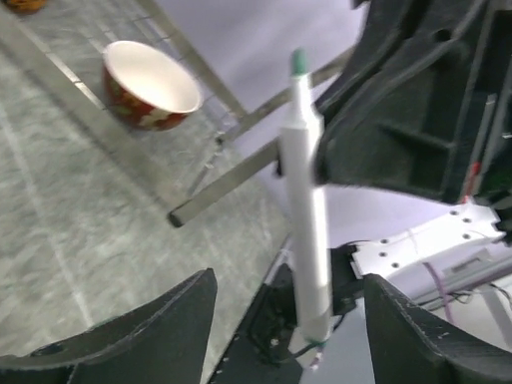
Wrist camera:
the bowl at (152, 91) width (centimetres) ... 11
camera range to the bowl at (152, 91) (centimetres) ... 48
